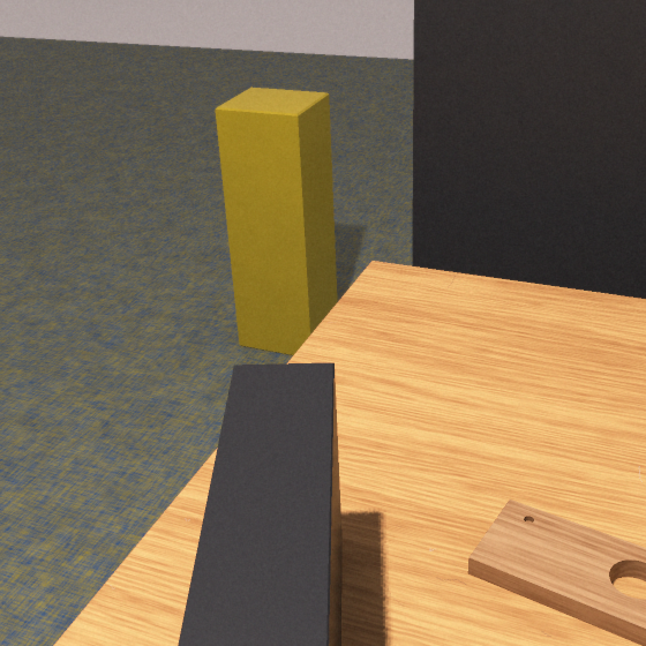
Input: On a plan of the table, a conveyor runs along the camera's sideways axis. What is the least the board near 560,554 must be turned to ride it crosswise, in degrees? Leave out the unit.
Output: 55
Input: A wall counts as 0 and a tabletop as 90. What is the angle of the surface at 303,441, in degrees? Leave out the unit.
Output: 90
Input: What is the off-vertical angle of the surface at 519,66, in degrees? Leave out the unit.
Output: 0
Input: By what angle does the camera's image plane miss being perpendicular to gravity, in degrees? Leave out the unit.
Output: 60
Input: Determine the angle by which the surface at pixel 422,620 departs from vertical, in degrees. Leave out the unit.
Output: 90
